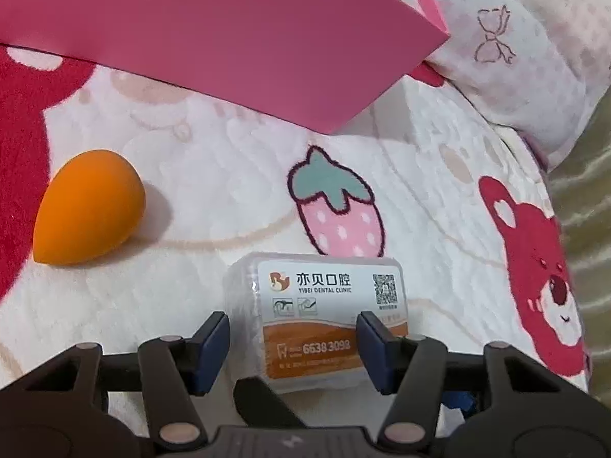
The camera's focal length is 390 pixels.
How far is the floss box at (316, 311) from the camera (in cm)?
17.6
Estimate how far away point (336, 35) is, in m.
0.19
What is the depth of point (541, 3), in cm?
34.5
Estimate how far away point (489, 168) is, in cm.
40.1
